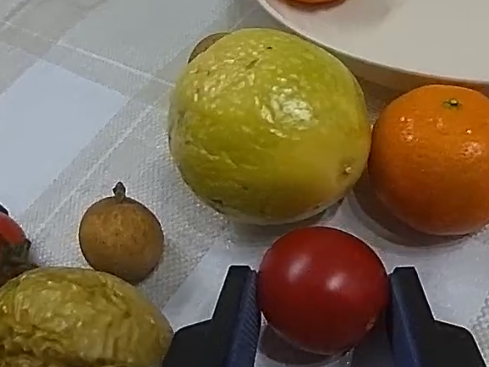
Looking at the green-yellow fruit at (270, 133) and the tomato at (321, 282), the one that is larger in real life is the green-yellow fruit.
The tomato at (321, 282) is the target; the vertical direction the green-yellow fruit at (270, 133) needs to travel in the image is down.
